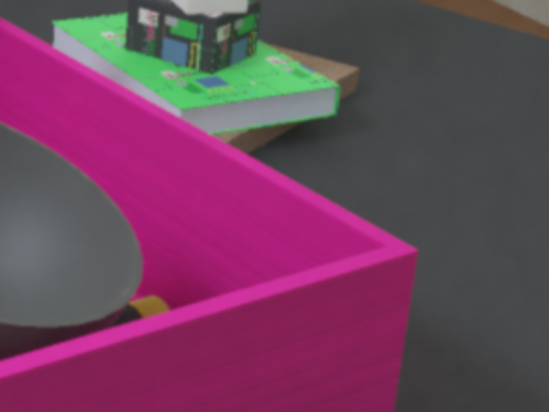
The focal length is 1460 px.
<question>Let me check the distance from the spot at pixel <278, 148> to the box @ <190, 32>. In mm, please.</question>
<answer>Best guess: 110mm.</answer>
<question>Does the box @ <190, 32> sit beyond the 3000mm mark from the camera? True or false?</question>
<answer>False</answer>
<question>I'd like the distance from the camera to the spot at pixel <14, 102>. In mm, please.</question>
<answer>Estimated at 937mm.</answer>
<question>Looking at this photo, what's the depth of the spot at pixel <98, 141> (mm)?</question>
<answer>That's 870mm.</answer>
